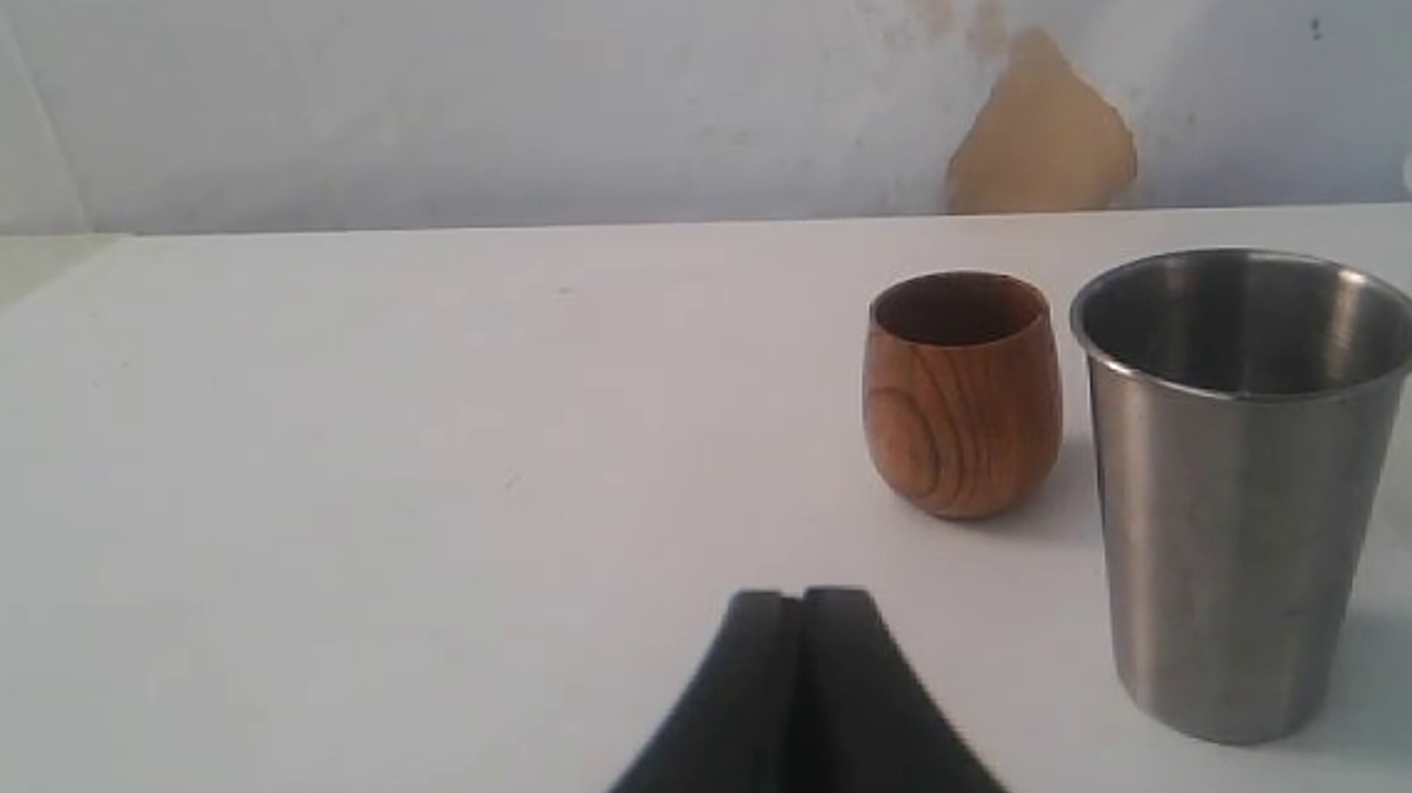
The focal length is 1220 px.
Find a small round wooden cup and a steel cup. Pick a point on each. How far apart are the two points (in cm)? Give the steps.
Small round wooden cup: at (962, 392), depth ≈ 42.1 cm
Steel cup: at (1242, 486), depth ≈ 30.4 cm
Offset across the image ≈ 5.4 cm
Depth offset = 42.1 − 30.4 = 11.7 cm
Total distance = √(offset across the image² + depth offset²) = √(5.4² + 11.7²) = 12.9 cm
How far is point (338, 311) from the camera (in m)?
0.677
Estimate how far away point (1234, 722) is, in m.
0.347
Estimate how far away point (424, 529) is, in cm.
48.0
